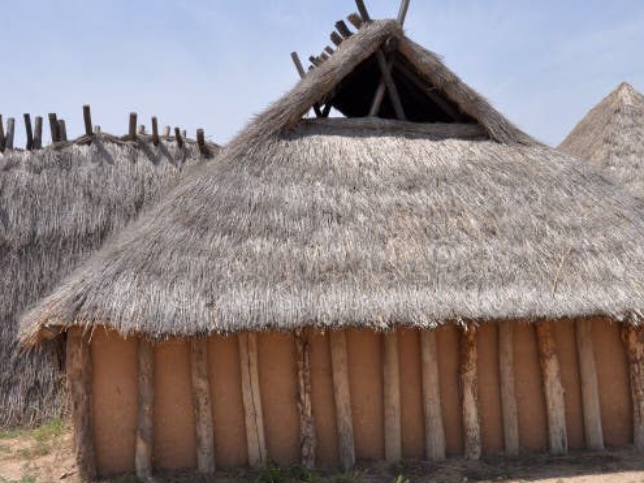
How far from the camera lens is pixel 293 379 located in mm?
7376

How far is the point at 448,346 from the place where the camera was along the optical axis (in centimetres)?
758

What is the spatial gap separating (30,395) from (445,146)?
6.15 metres

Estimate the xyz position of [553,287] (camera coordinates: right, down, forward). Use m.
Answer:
(2.26, 0.44, 7.28)

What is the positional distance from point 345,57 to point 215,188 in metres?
2.38

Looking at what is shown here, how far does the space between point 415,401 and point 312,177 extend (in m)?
2.65

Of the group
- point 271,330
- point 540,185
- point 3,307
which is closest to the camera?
point 271,330

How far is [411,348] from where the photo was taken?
297 inches

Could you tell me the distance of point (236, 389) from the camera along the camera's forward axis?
7.34m

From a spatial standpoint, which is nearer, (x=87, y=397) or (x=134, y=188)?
(x=87, y=397)

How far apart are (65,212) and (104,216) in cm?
53

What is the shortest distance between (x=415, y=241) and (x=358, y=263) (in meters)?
0.71

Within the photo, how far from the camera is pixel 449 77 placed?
30.7ft

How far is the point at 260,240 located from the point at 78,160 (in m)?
5.02

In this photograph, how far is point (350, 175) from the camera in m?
8.45

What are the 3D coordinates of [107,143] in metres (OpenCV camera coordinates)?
(-3.25, -1.47, 11.75)

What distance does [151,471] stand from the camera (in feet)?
23.6

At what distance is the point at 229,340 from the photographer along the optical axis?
7347 mm

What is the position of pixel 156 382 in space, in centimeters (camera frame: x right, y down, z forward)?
(-158, 135, 730)

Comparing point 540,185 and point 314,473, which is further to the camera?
point 540,185

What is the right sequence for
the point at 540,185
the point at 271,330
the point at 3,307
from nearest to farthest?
the point at 271,330 → the point at 540,185 → the point at 3,307

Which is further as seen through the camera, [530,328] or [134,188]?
[134,188]

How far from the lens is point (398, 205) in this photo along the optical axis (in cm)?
815
